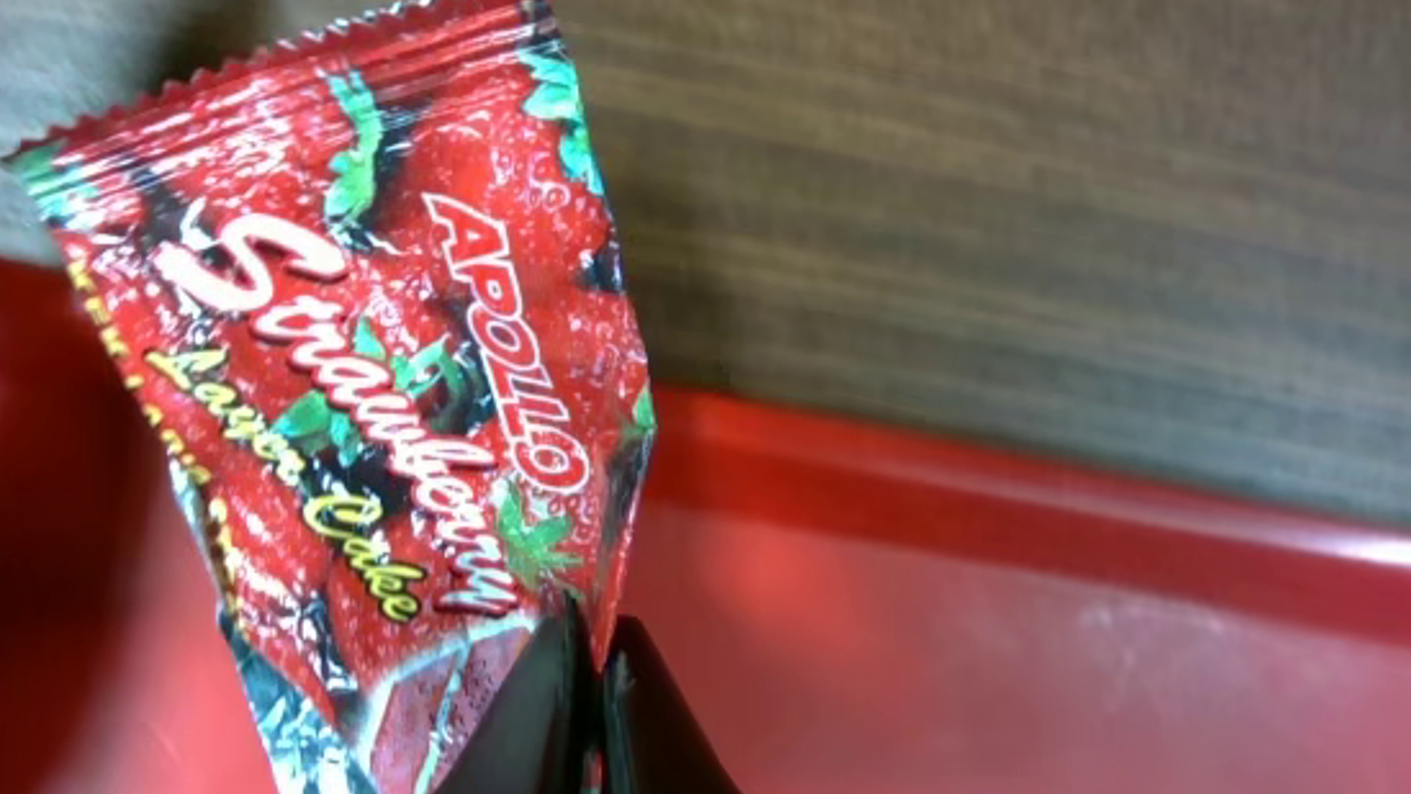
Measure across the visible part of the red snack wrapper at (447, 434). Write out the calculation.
Real span ≈ 5.5 cm
Edge pixels: (187, 521), (645, 368)
Span in the image = √((645 − 187)² + (521 − 368)²) = 483 px
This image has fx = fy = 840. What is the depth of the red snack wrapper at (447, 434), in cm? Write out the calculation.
Depth = focal length × real span ÷ span in the image = 840 × 5.5 ÷ 483 = 9.6 cm
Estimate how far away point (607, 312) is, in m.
0.090
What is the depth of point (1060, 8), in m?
0.113
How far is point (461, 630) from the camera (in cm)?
9.3
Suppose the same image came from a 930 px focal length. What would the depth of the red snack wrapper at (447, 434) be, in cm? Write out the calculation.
Depth = focal length × real span ÷ span in the image = 930 × 5.5 ÷ 483 = 10.6 cm
